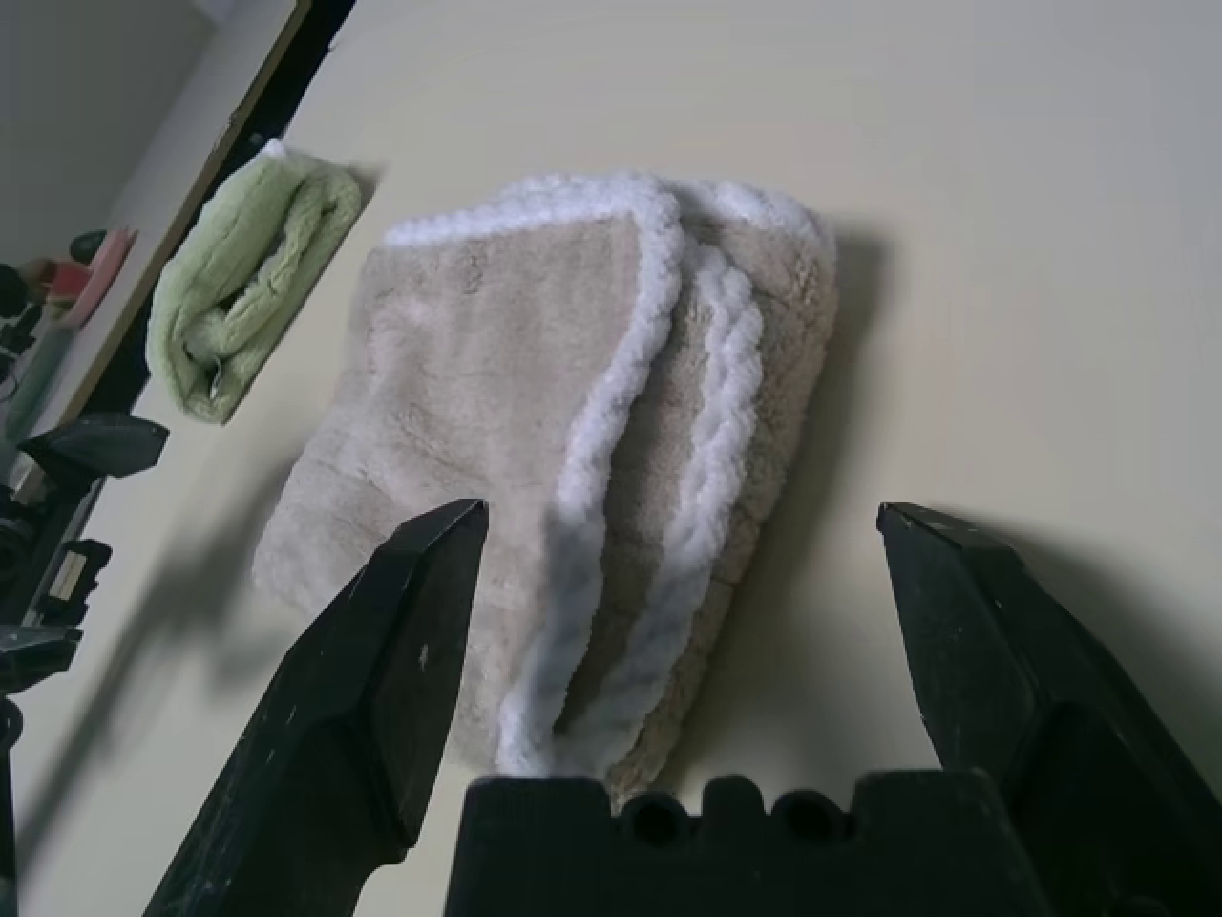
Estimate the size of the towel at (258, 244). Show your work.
True span ≈ 15.7 cm
Opposite edges: (166, 391), (312, 160)
Span in the image = √((312 − 166)² + (391 − 160)²) = 273 px
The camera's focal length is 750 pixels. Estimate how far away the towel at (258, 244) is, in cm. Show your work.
Depth = focal length × true span / span in the image = 750 × 15.7 / 273 = 43.1 cm
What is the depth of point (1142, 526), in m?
0.100
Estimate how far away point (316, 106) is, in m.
0.651
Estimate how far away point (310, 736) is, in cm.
7.1
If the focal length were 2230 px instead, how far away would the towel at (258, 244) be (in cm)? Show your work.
Depth = focal length × true span / span in the image = 2230 × 15.7 / 273 = 128.2 cm
